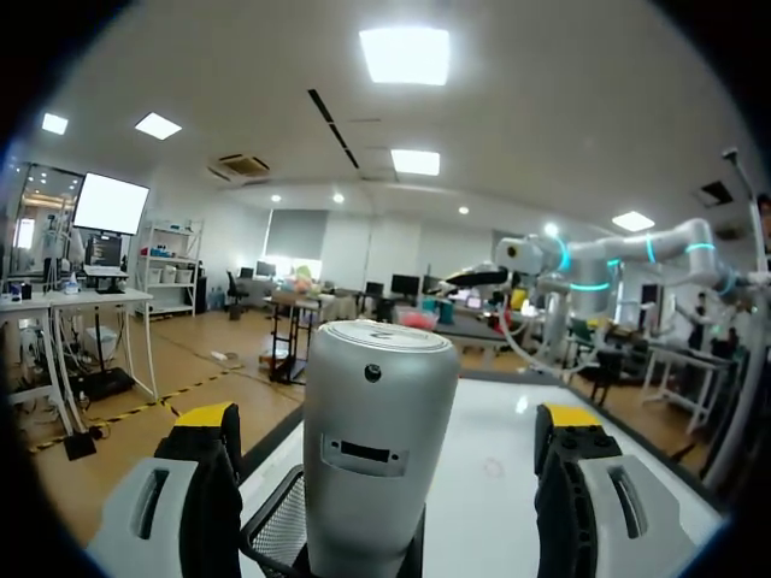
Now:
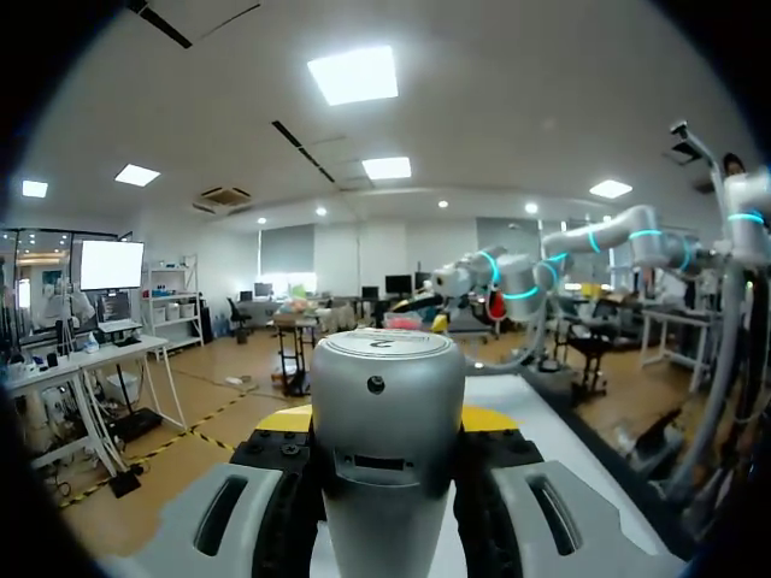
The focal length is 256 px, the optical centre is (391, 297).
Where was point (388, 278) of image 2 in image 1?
[395, 277]
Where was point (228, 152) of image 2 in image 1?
[255, 116]
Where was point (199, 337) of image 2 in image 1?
[191, 306]
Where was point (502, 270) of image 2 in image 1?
[575, 255]
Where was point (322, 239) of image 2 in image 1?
[334, 227]
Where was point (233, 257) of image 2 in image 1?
[240, 230]
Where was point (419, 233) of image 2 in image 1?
[435, 236]
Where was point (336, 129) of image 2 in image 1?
[372, 110]
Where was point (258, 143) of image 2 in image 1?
[288, 112]
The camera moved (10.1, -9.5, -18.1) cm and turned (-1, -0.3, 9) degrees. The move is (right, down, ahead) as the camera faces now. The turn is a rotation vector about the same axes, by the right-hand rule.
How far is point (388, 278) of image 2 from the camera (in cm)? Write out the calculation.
Match in image 1: (395, 277)
Lens distortion: small
Corrected for the turn = (395, 277) rotated by (1, 0.3, -9) degrees = (393, 272)
Parallax in y = 272 - 278 = -6 px, too small to triangulate
Depth ~ 487.0 cm
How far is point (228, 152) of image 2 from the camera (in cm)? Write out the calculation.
Match in image 1: (255, 116)
Lens distortion: too large to triangulate
Depth ~ 209.8 cm
